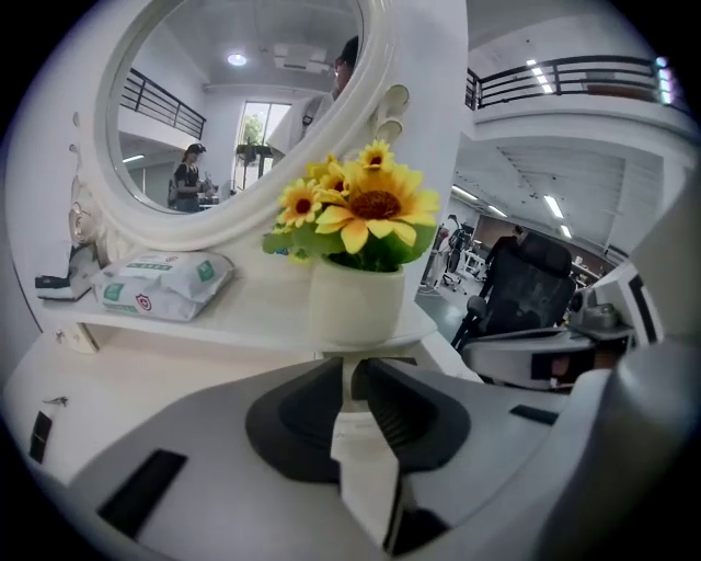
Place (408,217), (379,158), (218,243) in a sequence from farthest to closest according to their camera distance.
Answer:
(218,243)
(379,158)
(408,217)

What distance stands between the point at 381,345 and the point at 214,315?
19.0cm

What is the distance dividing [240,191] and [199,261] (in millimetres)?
103

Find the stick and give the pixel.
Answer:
(41, 435)

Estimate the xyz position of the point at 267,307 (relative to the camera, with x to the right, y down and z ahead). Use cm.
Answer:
(-10.4, 3.4, 18.8)

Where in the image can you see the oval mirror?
(236,111)

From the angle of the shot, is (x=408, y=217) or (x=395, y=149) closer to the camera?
(x=408, y=217)

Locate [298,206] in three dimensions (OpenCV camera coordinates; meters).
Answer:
(-0.037, -0.050, 0.105)

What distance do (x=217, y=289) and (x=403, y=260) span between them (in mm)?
221

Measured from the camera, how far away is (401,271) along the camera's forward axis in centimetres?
15.3

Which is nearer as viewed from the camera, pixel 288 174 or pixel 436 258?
pixel 288 174

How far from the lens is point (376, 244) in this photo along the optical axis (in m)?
0.140

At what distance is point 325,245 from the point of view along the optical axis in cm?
11.0

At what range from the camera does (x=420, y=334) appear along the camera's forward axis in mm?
200

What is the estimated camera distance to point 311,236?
10.9cm

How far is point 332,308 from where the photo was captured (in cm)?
14.4

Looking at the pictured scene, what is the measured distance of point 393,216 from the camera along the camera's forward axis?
10.4 cm

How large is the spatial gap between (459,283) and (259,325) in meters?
4.301

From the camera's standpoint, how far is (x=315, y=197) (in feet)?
0.314
